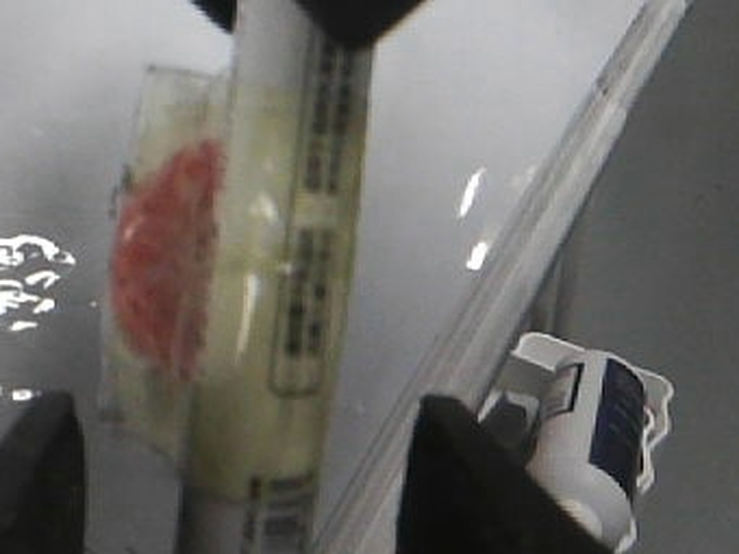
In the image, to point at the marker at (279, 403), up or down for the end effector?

up

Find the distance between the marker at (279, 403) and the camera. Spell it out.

four inches

